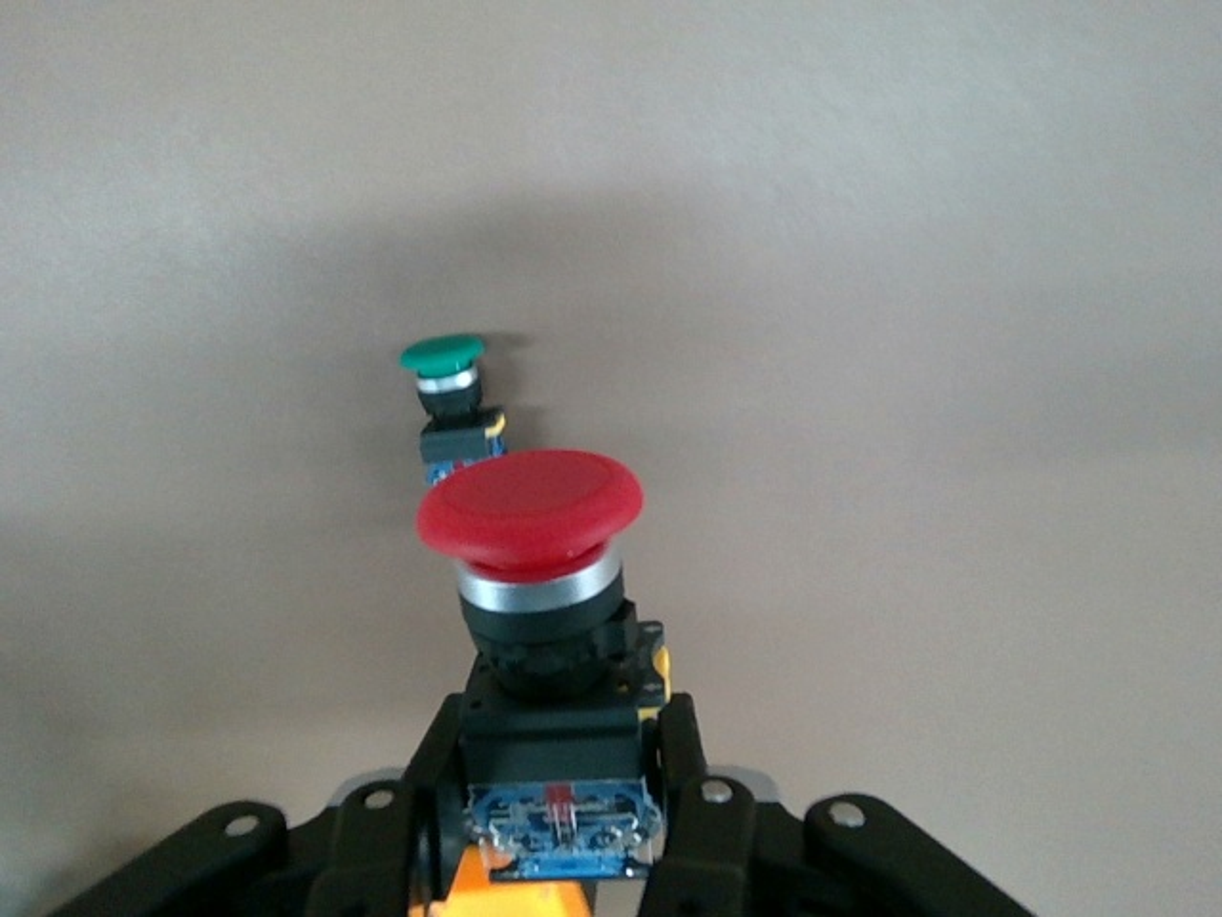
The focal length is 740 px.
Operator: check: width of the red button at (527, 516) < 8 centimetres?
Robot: yes
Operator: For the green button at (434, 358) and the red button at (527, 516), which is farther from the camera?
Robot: the green button
